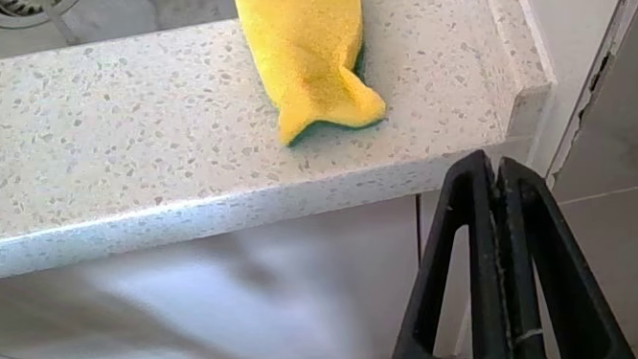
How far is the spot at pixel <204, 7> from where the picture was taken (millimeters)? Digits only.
622
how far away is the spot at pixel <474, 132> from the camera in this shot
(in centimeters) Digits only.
25.9
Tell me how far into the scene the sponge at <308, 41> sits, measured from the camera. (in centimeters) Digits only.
28.2
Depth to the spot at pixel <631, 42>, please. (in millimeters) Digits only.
199
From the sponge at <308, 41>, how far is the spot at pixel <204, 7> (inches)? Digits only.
14.6
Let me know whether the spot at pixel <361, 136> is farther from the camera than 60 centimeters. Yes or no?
no
